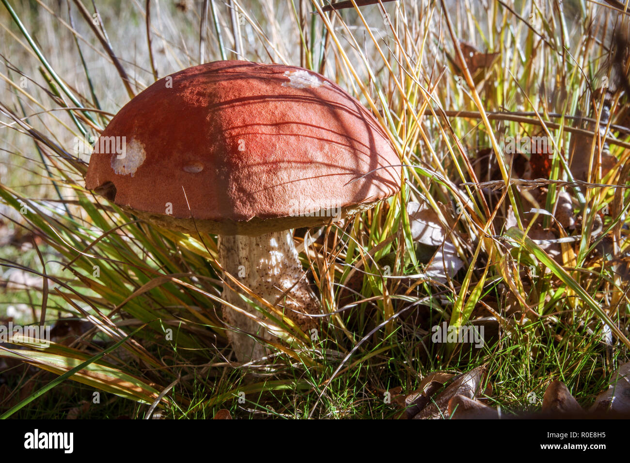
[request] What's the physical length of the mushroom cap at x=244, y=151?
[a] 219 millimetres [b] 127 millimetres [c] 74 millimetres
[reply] b
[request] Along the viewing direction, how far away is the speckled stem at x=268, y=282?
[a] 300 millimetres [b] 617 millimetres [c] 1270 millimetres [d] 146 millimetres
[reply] a
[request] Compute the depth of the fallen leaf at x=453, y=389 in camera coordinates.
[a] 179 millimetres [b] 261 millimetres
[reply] b
